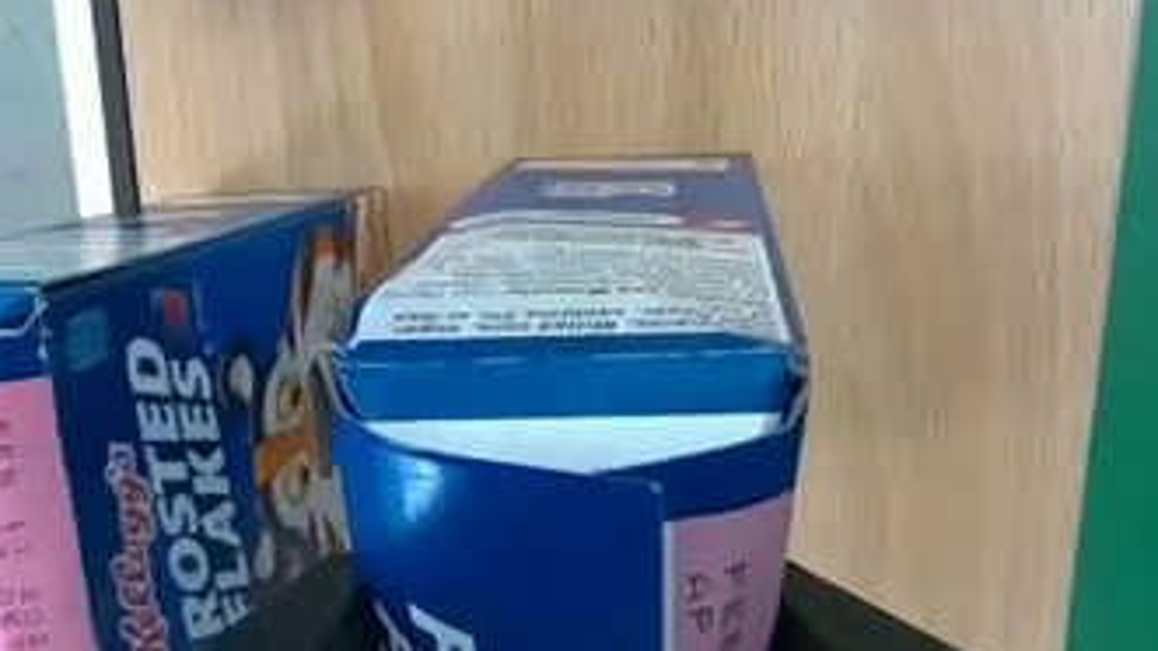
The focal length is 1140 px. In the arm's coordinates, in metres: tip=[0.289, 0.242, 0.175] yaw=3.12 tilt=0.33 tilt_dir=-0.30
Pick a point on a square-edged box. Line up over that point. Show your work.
Square-edged box: pixel (572, 523)
Spot straight below the gripper: (558, 603)
Gap right in the image ~ 0.006 m
Gap up in the image ~ 0.017 m
Image right, in the arm's axes = (cos(yaw), sin(yaw)) = (cos(3.12), sin(3.12)) = (-1.000, 0.022)
Image up, in the arm's axes = (-sin(yaw), cos(yaw)) = (-0.022, -1.000)
Move = gap right * image right + gap up * image up = 0.006 * (-1.000, 0.022) + 0.017 * (-0.022, -1.000) = (-0.006, -0.017) m
Goal = tip + move = (0.289, 0.242) + (-0.006, -0.017) = (0.283, 0.225) m
Distance to move = sqrt((-0.006)**2 + (-0.017)**2) = 0.018 m
Lined up to begin with (within 0.02 m)? 0.018 < 0.02, so yes
